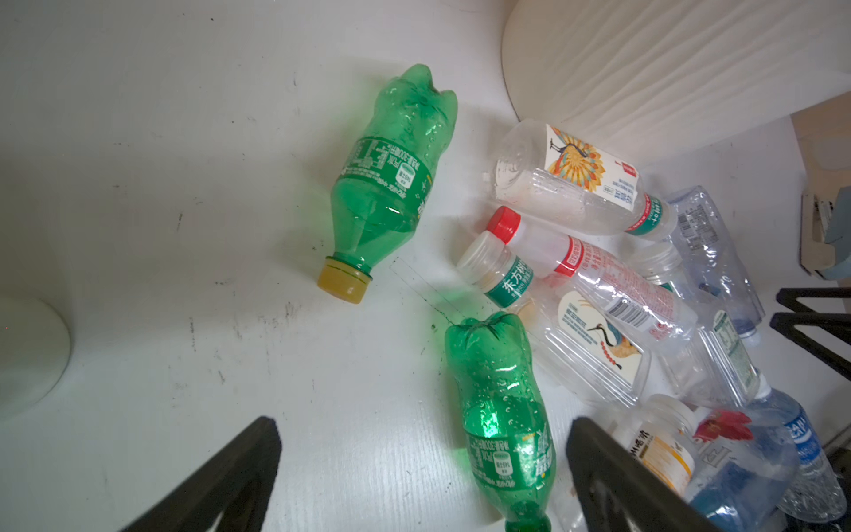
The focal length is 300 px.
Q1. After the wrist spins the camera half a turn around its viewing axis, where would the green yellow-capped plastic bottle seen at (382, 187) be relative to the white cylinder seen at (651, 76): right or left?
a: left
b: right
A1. b

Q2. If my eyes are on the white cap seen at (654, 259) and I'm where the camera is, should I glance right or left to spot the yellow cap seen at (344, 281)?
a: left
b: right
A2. a

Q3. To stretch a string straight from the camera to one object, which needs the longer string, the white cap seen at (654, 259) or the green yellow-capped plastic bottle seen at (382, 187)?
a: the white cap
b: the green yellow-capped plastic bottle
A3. a

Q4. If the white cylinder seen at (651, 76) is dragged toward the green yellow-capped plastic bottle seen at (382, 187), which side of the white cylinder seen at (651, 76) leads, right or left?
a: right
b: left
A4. b

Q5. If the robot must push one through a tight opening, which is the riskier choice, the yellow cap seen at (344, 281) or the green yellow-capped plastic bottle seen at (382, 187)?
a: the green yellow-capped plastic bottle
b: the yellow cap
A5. a

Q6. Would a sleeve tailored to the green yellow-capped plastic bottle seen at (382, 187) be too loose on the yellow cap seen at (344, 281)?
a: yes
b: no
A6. a

